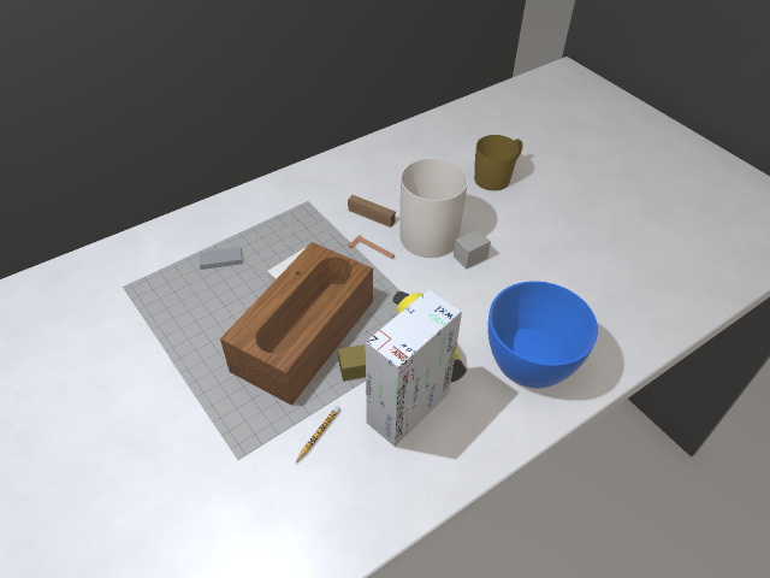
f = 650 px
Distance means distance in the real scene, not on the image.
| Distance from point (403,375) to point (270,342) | 24.3 centimetres |
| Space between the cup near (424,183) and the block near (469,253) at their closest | 0.9 centimetres |
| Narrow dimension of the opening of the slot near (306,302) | 5.0 centimetres |
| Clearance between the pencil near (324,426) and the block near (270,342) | 4.9 centimetres |
